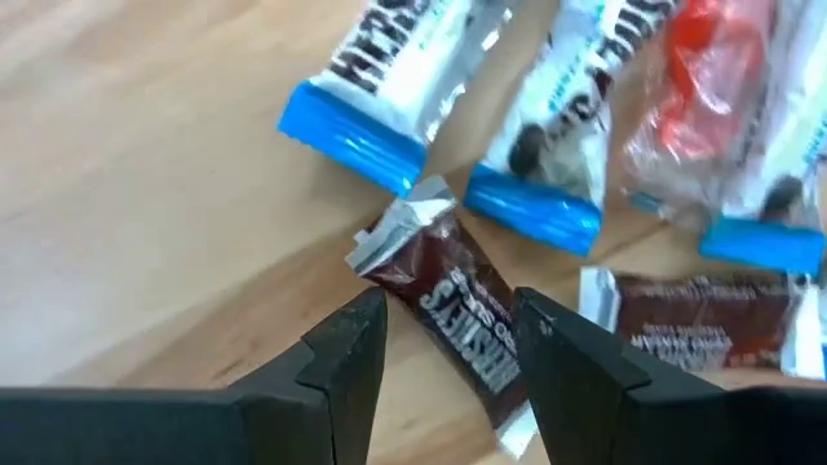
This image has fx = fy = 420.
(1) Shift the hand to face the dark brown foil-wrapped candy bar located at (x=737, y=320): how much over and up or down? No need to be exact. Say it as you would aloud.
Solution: right by eighty-one millimetres / down by eight millimetres
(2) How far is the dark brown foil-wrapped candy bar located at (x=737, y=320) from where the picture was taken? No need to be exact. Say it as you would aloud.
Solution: one hundred eighteen millimetres
